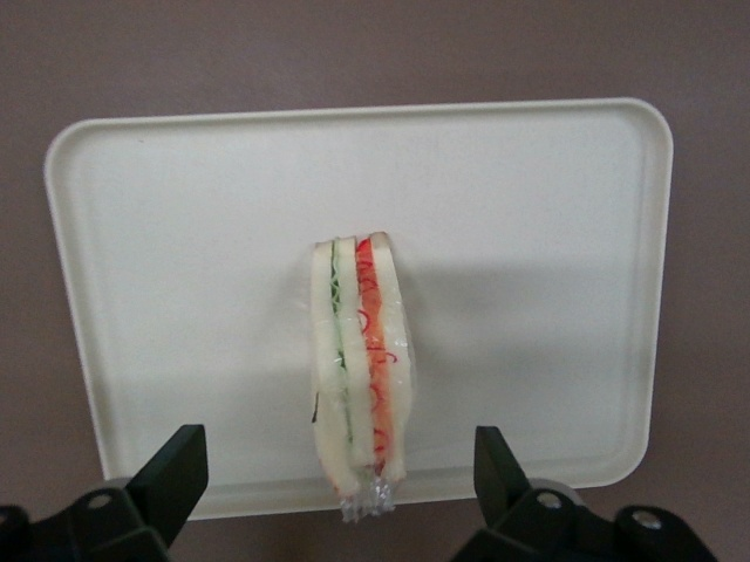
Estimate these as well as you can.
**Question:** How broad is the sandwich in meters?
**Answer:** That'd be about 0.053 m.

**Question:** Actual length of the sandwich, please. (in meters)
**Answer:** 0.159 m.

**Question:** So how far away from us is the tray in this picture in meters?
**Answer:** 0.280 m.

